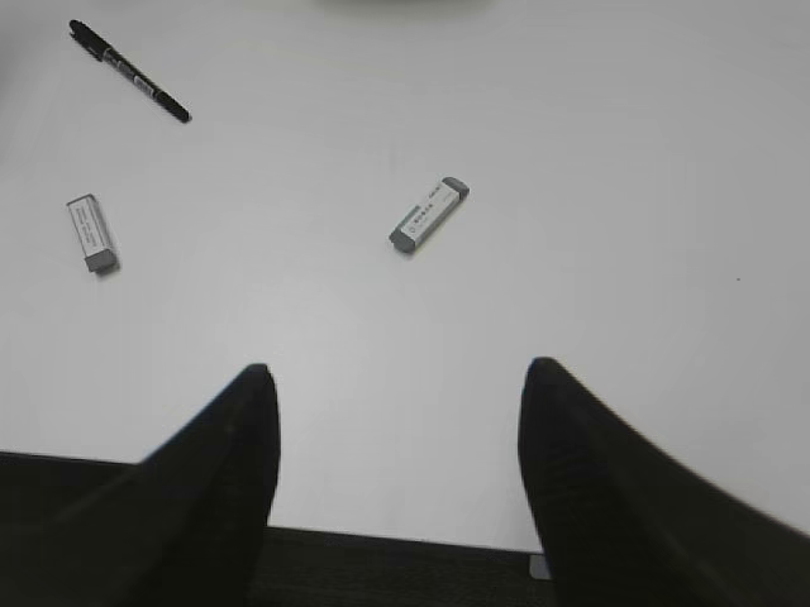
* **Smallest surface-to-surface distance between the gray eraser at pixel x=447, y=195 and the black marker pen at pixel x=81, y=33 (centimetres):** 17.5 centimeters
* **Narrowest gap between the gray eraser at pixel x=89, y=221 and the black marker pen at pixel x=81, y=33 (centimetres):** 8.0 centimeters
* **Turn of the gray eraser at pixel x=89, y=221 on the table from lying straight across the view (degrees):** 63 deg
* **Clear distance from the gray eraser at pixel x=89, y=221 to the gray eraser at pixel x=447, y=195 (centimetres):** 16.8 centimeters
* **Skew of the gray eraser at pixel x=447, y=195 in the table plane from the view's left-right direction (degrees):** 50 deg
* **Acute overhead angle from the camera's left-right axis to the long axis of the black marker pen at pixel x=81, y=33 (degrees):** 43 deg
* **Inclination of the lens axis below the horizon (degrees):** 66 deg
